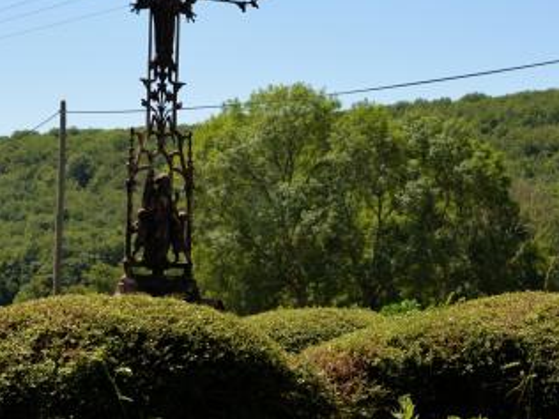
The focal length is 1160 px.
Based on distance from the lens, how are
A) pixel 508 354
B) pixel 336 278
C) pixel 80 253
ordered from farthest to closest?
pixel 80 253 > pixel 336 278 > pixel 508 354

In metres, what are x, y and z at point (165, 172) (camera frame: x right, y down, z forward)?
(-1.21, -0.39, 12.50)

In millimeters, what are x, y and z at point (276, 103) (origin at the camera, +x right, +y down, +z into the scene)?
(-90, -3924, 43253)

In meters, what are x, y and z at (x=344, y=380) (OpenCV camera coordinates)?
(0.31, 0.82, 5.52)

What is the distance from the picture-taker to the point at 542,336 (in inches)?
217

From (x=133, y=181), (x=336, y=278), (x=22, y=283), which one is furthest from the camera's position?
(x=22, y=283)

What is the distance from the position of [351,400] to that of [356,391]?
0.08m

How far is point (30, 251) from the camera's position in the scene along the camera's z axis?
69.3m

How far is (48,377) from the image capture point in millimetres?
4416

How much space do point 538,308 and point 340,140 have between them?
36457 mm

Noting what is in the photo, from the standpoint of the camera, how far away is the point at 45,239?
224 feet

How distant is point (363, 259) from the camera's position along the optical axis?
41.7 metres

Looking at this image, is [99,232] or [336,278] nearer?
[336,278]

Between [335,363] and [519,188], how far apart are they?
168 ft

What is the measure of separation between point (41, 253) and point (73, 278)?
432 inches

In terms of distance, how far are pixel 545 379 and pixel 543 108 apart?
75792 mm

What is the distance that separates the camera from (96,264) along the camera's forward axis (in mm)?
52728

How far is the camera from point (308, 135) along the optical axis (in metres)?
42.8

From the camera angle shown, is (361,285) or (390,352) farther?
(361,285)

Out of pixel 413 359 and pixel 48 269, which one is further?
pixel 48 269

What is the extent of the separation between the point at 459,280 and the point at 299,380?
3657cm

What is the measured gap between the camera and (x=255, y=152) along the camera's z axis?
4245 centimetres

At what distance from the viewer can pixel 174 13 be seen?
12.5 m
